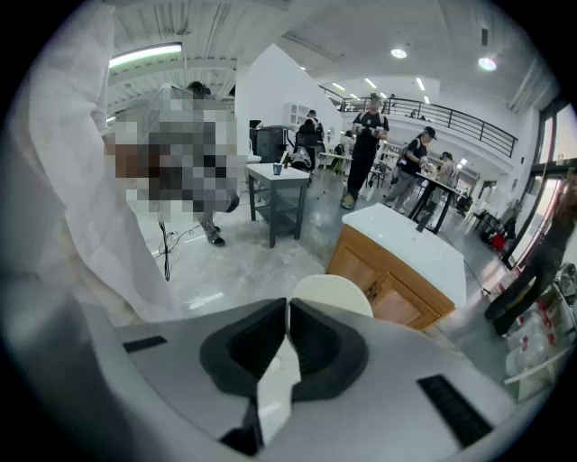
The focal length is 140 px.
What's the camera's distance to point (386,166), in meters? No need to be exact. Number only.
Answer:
3.29
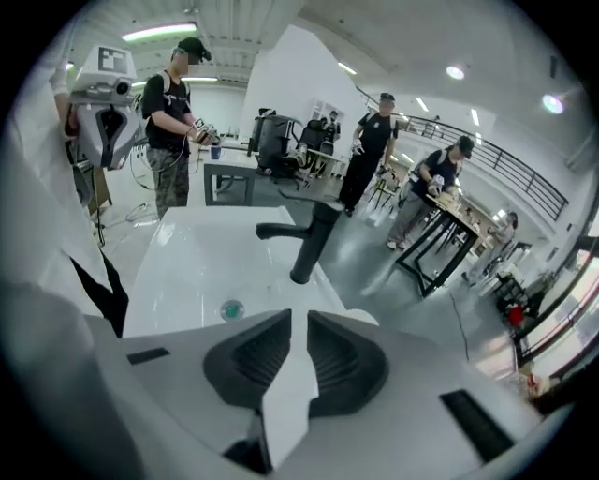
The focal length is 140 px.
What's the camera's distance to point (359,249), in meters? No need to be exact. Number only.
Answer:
1.40
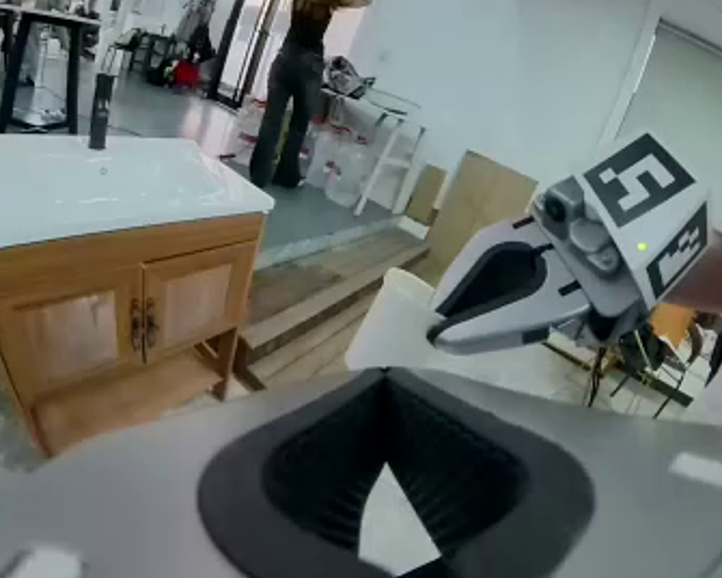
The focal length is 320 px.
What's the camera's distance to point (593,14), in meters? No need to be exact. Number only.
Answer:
1.45
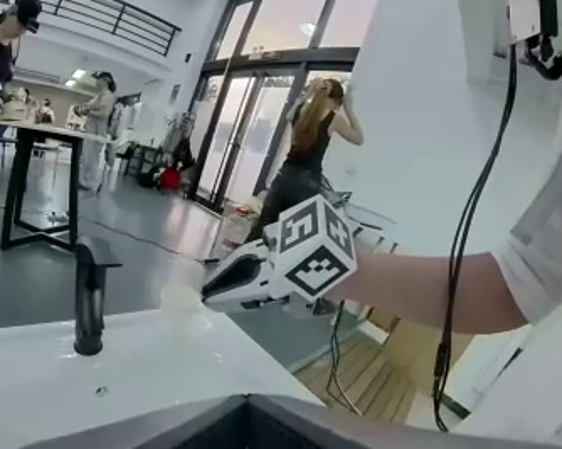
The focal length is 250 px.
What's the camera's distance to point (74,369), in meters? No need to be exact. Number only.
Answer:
0.25
